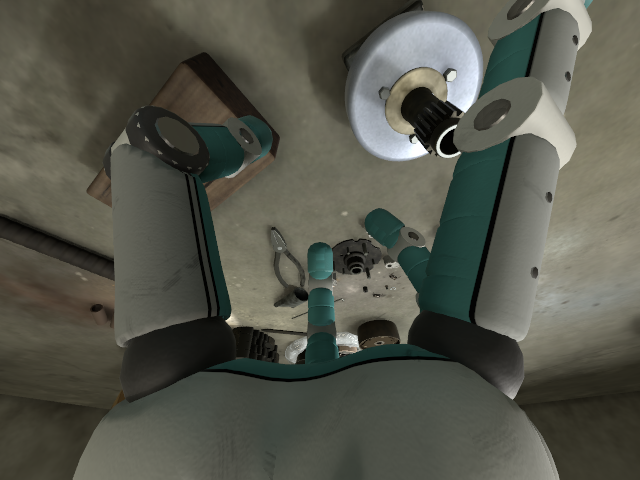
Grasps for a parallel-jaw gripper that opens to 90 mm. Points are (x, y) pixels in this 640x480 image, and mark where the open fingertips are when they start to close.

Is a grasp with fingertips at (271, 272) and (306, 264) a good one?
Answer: Yes

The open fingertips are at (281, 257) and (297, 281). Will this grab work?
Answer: No

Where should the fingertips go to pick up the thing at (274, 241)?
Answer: [[266, 263], [305, 258]]

